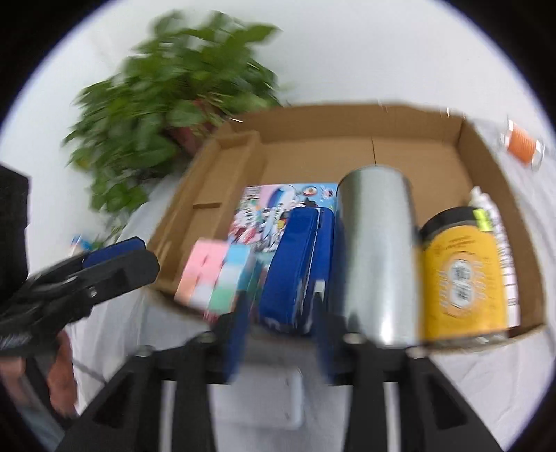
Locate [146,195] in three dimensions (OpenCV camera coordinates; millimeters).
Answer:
(-329, -100, 446)

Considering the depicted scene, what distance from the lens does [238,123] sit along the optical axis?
0.362m

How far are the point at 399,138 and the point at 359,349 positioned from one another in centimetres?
37.3

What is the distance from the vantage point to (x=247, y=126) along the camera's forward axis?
0.364 metres

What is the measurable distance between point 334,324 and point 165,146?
1.544ft

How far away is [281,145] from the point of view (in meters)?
0.376

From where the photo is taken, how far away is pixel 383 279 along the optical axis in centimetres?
12.9

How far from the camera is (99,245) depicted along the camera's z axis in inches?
16.20

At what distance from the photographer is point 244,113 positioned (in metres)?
0.348

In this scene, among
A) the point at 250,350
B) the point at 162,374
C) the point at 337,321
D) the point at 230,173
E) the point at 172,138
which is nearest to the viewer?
the point at 162,374

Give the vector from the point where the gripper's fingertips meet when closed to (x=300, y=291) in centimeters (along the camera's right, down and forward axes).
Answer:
(1.4, 0.4, 2.2)

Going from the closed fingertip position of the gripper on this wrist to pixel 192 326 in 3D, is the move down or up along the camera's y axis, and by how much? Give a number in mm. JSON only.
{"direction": "down", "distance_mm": 76}

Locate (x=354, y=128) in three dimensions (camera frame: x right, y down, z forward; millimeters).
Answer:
(132, -190, 327)

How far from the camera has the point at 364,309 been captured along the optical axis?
12.5 cm

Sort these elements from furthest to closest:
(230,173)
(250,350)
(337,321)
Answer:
(230,173), (250,350), (337,321)

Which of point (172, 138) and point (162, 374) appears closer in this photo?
point (162, 374)

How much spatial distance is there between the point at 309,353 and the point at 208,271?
12.4cm

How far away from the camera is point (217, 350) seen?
0.243 feet

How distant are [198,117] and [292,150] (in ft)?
0.623

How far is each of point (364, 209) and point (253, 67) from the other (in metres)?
0.384

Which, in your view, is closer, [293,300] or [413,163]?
[293,300]

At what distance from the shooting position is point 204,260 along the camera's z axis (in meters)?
0.174

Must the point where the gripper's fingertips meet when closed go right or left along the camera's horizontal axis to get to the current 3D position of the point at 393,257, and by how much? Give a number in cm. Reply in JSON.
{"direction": "right", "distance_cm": 7.9}

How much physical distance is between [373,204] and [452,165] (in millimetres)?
242

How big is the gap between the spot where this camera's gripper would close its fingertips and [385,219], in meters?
0.097

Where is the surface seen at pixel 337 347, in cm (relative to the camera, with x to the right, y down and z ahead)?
(2.3, 4.5, 7.5)

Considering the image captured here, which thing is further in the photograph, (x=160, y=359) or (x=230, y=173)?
(x=230, y=173)
